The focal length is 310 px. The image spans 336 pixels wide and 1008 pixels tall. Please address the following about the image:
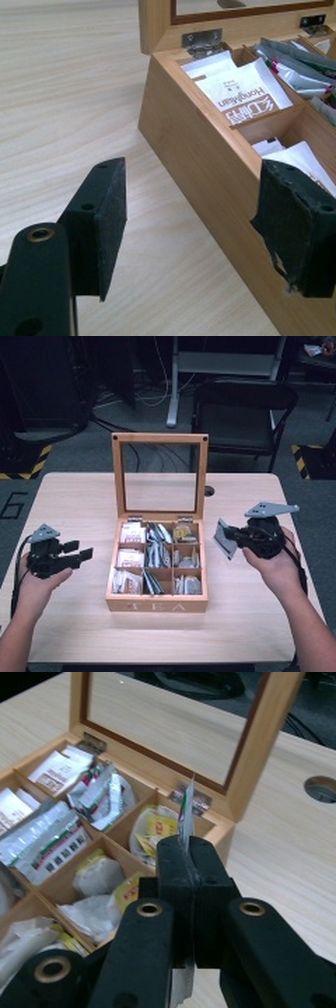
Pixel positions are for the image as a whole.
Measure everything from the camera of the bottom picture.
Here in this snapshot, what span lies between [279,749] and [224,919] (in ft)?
1.382

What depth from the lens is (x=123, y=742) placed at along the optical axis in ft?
1.025

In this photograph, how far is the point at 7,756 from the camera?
0.448 m

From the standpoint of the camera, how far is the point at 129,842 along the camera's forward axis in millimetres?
284

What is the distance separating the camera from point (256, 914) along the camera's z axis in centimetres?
7.0

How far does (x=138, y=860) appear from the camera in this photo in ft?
0.792

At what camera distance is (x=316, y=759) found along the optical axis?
42.5cm

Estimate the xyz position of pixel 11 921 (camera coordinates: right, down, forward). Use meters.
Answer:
(-0.114, 0.060, 0.216)

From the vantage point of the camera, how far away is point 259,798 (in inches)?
15.00

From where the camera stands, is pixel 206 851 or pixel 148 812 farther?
pixel 148 812

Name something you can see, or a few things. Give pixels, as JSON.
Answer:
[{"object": "sachet", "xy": [185, 815]}]

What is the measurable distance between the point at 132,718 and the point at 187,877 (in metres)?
0.299

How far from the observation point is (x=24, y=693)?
1.859 ft

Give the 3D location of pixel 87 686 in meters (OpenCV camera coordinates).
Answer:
(-0.085, -0.163, 0.317)

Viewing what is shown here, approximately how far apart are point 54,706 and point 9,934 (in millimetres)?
451

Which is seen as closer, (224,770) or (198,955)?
(198,955)

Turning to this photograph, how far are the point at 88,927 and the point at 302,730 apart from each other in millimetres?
1620

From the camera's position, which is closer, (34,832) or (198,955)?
(198,955)
